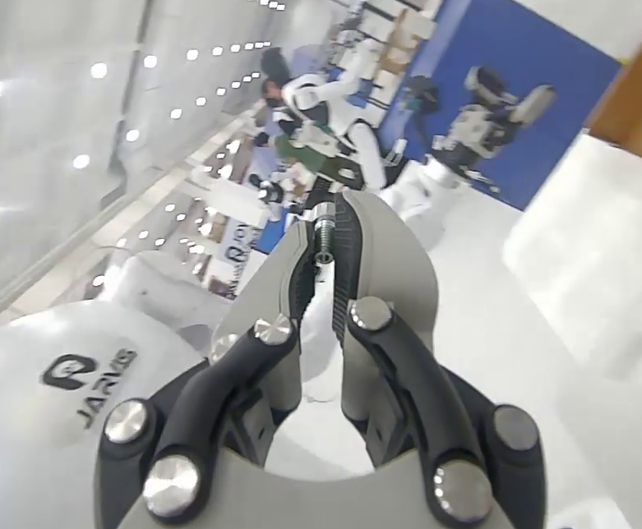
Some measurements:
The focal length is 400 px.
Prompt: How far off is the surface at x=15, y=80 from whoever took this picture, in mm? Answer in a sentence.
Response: The estimated depth of the surface at x=15, y=80 from the camera is 3218 mm.

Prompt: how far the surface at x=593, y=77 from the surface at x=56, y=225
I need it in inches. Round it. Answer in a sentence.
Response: Measured in 3D, the distance from the surface at x=593, y=77 to the surface at x=56, y=225 is 215 in.

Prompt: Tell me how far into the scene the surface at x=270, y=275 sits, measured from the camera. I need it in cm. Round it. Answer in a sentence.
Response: Measured from the camera, the surface at x=270, y=275 is 11 cm away.

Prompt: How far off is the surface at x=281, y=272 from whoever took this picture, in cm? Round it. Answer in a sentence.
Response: The camera is separated from the surface at x=281, y=272 by 11 cm.

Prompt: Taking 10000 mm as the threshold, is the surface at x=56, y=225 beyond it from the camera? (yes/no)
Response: No

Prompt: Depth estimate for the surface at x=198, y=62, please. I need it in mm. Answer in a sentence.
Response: Along the camera's viewing axis, the surface at x=198, y=62 is 6286 mm out.

